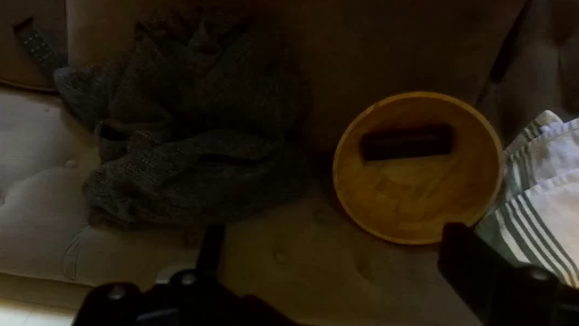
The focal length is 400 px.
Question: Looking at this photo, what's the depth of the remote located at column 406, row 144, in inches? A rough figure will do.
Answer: Looking through the camera, the remote located at column 406, row 144 is about 30 inches away.

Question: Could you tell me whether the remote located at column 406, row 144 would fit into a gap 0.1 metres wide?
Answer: Yes.

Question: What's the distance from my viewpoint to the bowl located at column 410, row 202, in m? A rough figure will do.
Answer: Measured from the camera, the bowl located at column 410, row 202 is 0.81 metres away.

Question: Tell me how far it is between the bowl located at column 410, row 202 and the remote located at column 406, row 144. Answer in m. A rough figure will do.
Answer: The real-world distance between the bowl located at column 410, row 202 and the remote located at column 406, row 144 is approximately 0.13 metres.

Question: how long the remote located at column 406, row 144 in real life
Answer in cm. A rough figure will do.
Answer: The true length of the remote located at column 406, row 144, not its pixel size, is 17 centimetres.

